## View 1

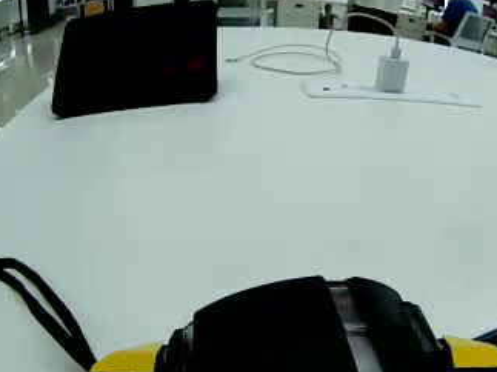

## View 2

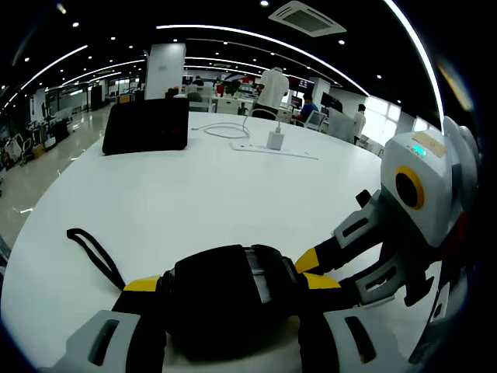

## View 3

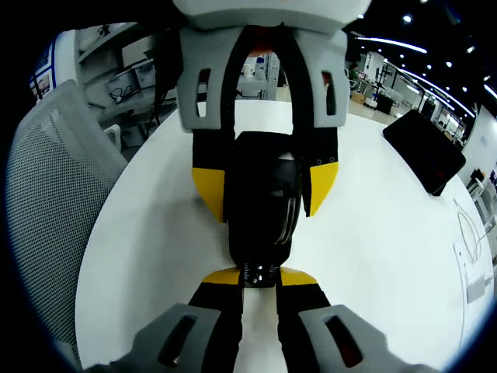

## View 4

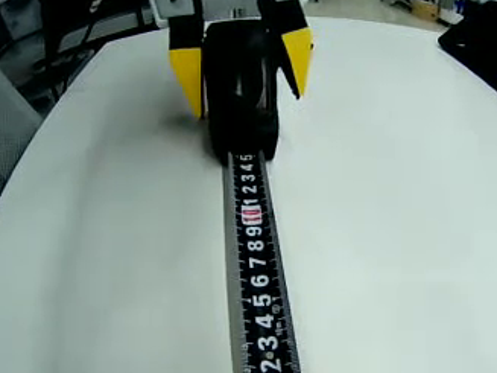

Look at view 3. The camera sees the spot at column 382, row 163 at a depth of 24.0 cm.
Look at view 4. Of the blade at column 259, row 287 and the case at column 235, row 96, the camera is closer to the blade.
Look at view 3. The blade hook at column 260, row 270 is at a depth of 11.2 cm.
